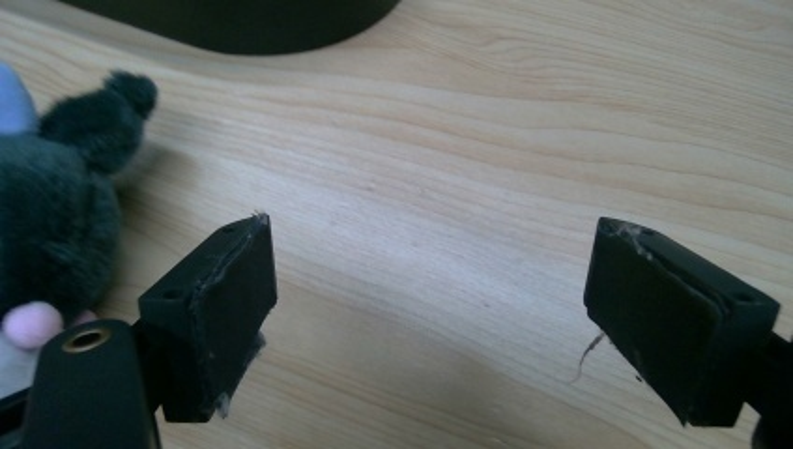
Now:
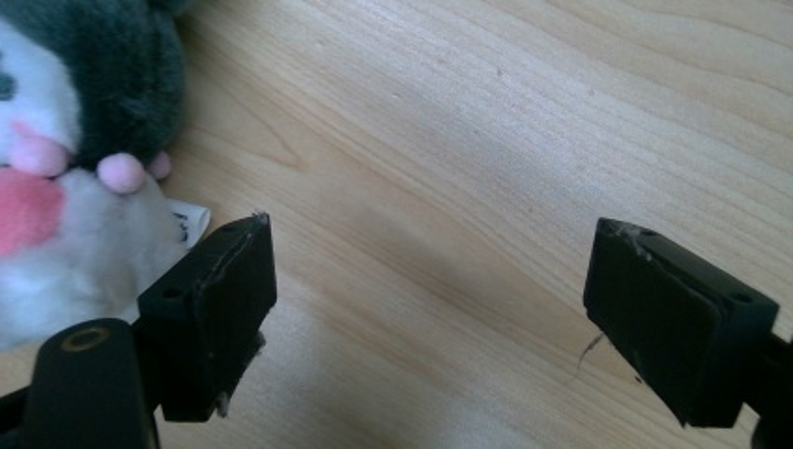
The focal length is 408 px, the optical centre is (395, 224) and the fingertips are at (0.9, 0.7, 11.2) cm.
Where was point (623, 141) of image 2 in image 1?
[549, 227]
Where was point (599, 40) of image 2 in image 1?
[499, 153]
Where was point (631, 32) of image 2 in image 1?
[522, 144]
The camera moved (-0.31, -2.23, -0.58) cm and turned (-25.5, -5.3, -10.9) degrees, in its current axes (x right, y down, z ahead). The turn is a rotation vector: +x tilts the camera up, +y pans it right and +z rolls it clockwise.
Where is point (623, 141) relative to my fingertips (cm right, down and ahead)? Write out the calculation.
Match in image 1: (549, 227)
Lens distortion: small
With the camera's turn undone = (549, 227) rotated by (25.5, 5.3, 10.9) degrees = (625, 69)
Parallax in y = 69 - 141 = -72 px
Pixels from centre = 69 - 224 = -155 px
Depth = (focal length * move down - pixels from centre * move ahead) / parallax = (408 * (-2.23) - (-155) * (-0.58)) / (-72) = (-909.84 - 89.9) / (-72) = -999.74 / (-72) = 13.9 cm
Right of the camera = (x - centre x) * depth / focal length = (623 - 395) * 13.9 / 408 = 7.8 cm
Down from the camera = (y - centre y) * depth / focal length = (141 - 224) * 13.9 / 408 = -2.8 cm
Offset = (right, down, depth) - fingertips = (7.8, -2.8, 13.9) - (0.9, 0.7, 11.2) = (6.9, -3.5, 2.7) cm
Between the fingers? no
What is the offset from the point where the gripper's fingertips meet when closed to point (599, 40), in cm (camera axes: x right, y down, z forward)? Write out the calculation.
Match in image 1: (499, 153)
Lens distortion: small
With the camera's turn undone = (499, 153) rotated by (25.5, 5.3, 10.9) degrees = (600, -38)
Parallax in y = -38 - 40 = -78 px
Pixels from centre = -38 - 224 = -262 px
Depth = (focal length * move down - pixels from centre * move ahead) / parallax = (408 * (-2.23) - (-262) * (-0.58)) / (-78) = (-909.84 - 151.96) / (-78) = -1061.8 / (-78) = 13.6 cm
Right of the camera = (x - centre x) * depth / focal length = (599 - 395) * 13.6 / 408 = 6.8 cm
Down from the camera = (y - centre y) * depth / focal length = (40 - 224) * 13.6 / 408 = -6.1 cm
Offset = (right, down, depth) - fingertips = (6.8, -6.1, 13.6) - (0.9, 0.7, 11.2) = (5.9, -6.8, 2.4) cm
Between the fingers? no
